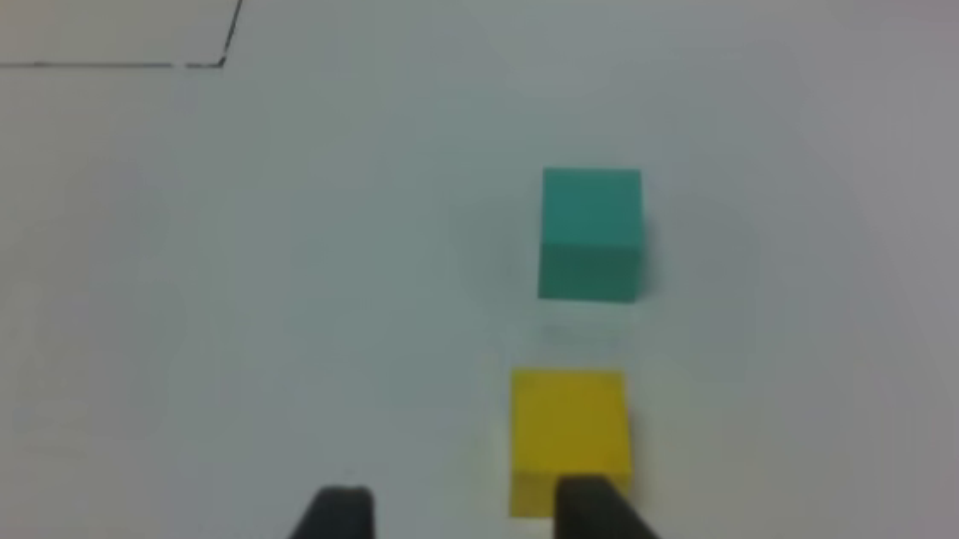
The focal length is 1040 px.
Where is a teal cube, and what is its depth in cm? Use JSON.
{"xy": [591, 231], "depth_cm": 40.9}
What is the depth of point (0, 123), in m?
0.514
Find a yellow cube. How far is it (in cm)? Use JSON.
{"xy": [570, 434], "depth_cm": 36.1}
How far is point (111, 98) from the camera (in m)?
0.522
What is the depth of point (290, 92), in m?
0.520
